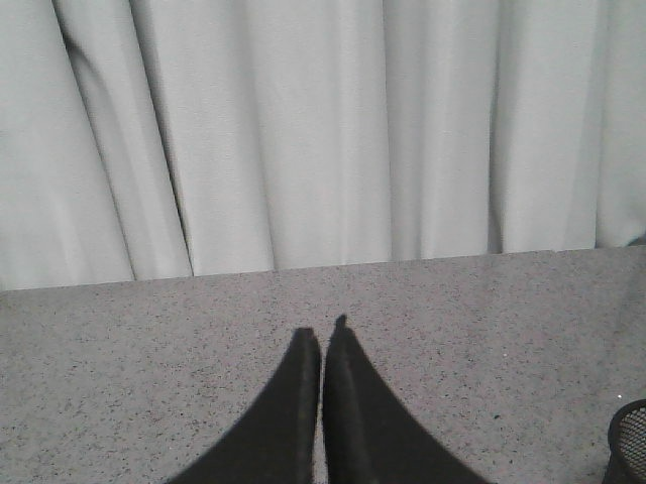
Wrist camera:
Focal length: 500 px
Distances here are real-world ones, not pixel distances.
> How far is point (532, 336) from point (623, 114)? Use a full sentence.
The direct distance between point (532, 336) and point (623, 114) works out to 32.9 centimeters.
> Could you estimate how far point (556, 396) is from the camera? Use a full sentence.
Along the camera's viewing axis, point (556, 396) is 44.3 centimeters out.
> please estimate depth for point (31, 132)
Use a full sentence.
The distance from the camera to point (31, 132) is 55.8 centimeters.
> How far into the scene is point (113, 99), counting from the camera? Use a full sentence.
Point (113, 99) sits 54.4 centimeters from the camera.
